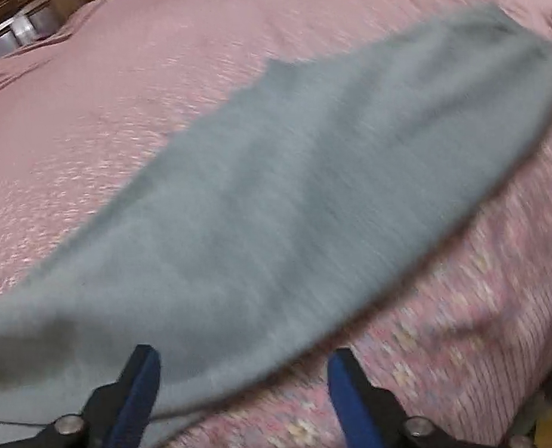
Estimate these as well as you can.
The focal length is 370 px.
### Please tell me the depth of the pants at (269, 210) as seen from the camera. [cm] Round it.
Maybe 21 cm.

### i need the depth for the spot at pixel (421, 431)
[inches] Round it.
Depth: 3 in.

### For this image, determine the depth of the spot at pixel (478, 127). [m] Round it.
Maybe 0.23 m.

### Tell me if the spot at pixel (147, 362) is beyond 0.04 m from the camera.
yes

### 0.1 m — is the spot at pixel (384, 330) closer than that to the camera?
no

